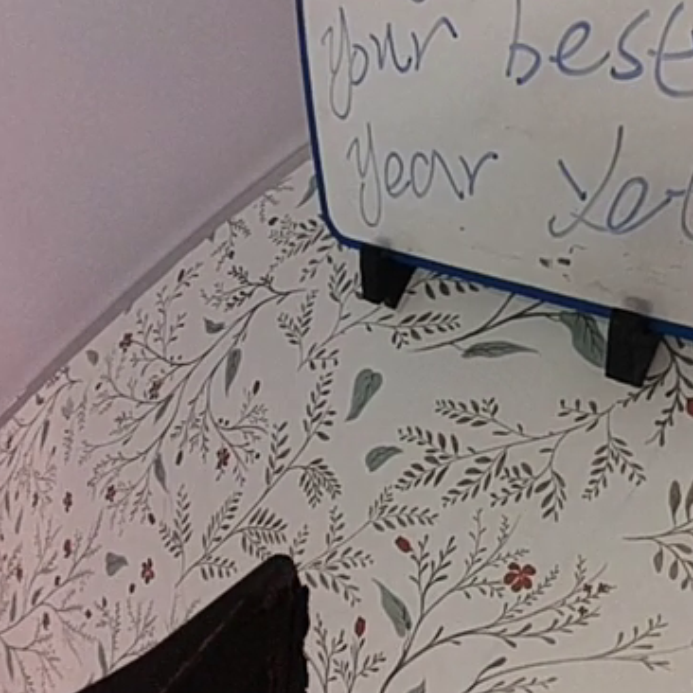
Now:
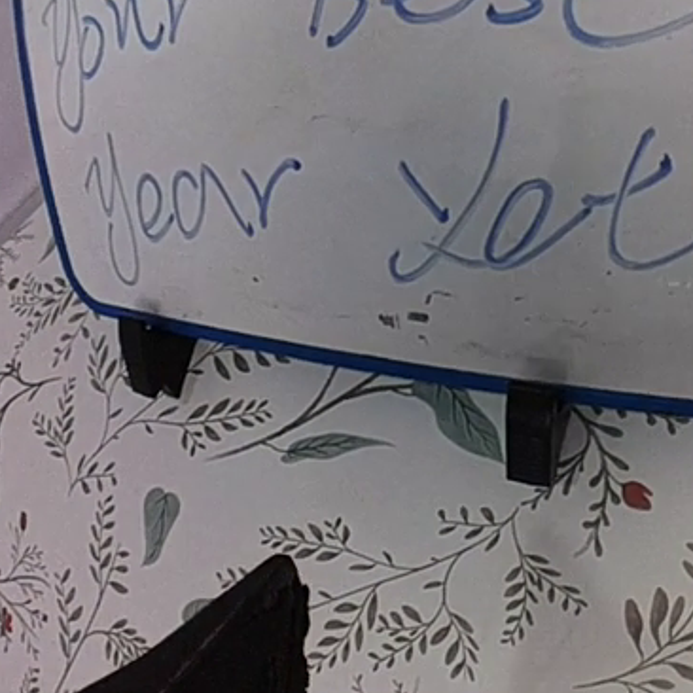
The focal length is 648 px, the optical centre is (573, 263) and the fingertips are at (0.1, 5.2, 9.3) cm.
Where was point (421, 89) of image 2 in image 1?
[572, 116]
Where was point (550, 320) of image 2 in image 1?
[644, 271]
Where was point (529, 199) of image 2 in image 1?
[634, 190]
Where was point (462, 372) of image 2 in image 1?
[588, 301]
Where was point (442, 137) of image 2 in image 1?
[583, 146]
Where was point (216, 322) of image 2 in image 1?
[431, 256]
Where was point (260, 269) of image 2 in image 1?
[465, 222]
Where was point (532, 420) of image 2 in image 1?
[623, 336]
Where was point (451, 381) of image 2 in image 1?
[581, 308]
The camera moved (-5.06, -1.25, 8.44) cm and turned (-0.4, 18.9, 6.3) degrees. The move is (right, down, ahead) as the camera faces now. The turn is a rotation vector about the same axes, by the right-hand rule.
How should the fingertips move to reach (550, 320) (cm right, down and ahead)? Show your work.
In image 1: (644, 271)
Lens distortion: small
With the camera's turn undone = (644, 271) rotated by (0.4, -18.9, -6.3) degrees = (428, 271)
Parallax in x = 428 - 550 = -122 px
Pixels from centre = 428 - 573 = -145 px
Depth = (focal length * move right - pixels from centre * move ahead) / parallax = (648 * (-5.06) - (-145) * 8.44) / (-122) = (-3278.88 - (-1223.8)) / (-122) = -2055.08 / (-122) = 16.8 cm
Right of the camera = (x - centre x) * depth / focal length = (550 - 573) * 16.8 / 648 = -0.6 cm
Down from the camera = (y - centre y) * depth / focal length = (320 - 263) * 16.8 / 648 = 1.5 cm
Offset = (right, down, depth) - fingertips = (-0.6, 1.5, 16.8) - (0.1, 5.2, 9.3) = (-0.7, -3.7, 7.5) cm
Between the fingers? no
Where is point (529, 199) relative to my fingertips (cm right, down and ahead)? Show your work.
In image 1: (634, 190)
Lens distortion: small
With the camera's turn undone = (634, 190) rotated by (0.4, -18.9, -6.3) degrees = (409, 189)
Parallax in x = 409 - 529 = -120 px
Pixels from centre = 409 - 573 = -164 px
Depth = (focal length * move right - pixels from centre * move ahead) / parallax = (648 * (-5.06) - (-164) * 8.44) / (-120) = (-3278.88 - (-1384.16)) / (-120) = -1894.72 / (-120) = 15.8 cm
Right of the camera = (x - centre x) * depth / focal length = (529 - 573) * 15.8 / 648 = -1.1 cm
Down from the camera = (y - centre y) * depth / focal length = (199 - 263) * 15.8 / 648 = -1.6 cm
Offset = (right, down, depth) - fingertips = (-1.1, -1.6, 15.8) - (0.1, 5.2, 9.3) = (-1.2, -6.8, 6.5) cm
Between the fingers? no
